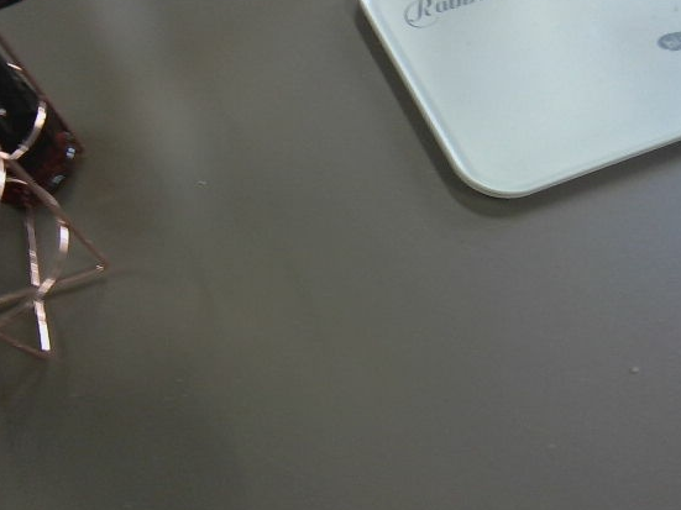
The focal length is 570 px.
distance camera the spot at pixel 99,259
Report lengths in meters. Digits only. 0.353
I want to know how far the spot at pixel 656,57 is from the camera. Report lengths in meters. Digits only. 0.411
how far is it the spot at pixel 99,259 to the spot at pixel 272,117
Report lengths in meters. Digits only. 0.148
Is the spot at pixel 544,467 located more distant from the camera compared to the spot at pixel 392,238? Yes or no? No
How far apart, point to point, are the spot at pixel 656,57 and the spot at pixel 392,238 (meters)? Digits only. 0.240
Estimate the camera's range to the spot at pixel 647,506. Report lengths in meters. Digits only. 0.290
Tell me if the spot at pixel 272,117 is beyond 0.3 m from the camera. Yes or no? Yes
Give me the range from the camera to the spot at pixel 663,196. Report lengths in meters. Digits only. 0.366
